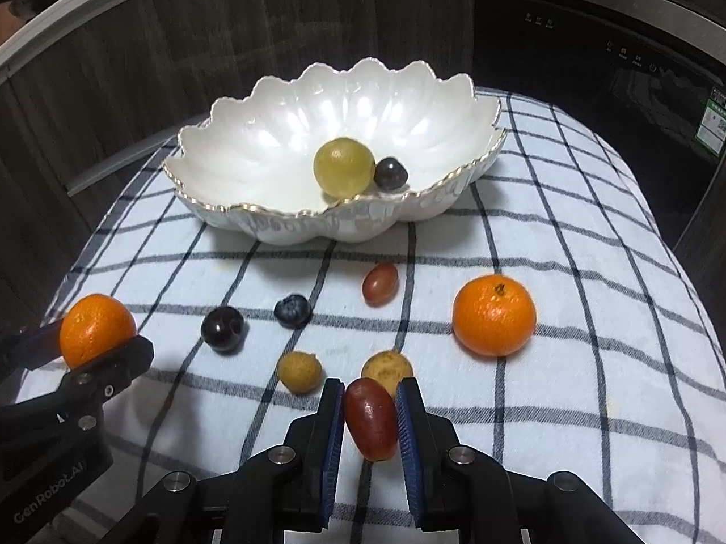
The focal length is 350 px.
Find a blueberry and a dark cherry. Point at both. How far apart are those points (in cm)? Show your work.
Blueberry: pixel (292, 310), depth ≈ 20.3 cm
Dark cherry: pixel (222, 330), depth ≈ 19.0 cm
Gap in the image plane ≈ 4.2 cm
Depth gap = 20.3 − 19.0 = 1.3 cm
Total distance = √(gap in the image plane² + depth gap²) = √(4.2² + 1.3²) = 4.4 cm
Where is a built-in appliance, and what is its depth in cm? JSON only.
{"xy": [620, 58], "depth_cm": 32.2}
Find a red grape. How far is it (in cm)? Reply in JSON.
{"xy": [372, 419], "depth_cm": 10.6}
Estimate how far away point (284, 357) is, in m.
0.18
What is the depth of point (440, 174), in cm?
27.7
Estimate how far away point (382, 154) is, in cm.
31.4
